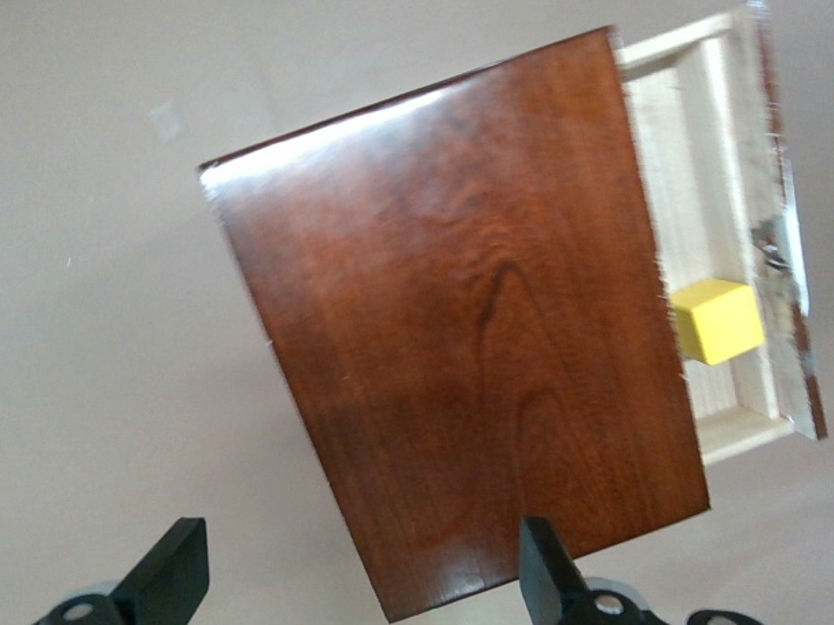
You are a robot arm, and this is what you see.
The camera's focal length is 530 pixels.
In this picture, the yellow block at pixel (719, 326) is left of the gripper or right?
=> right
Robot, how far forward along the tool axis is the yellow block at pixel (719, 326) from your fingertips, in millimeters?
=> 249
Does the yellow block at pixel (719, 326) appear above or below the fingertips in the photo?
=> above
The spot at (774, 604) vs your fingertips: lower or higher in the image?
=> lower
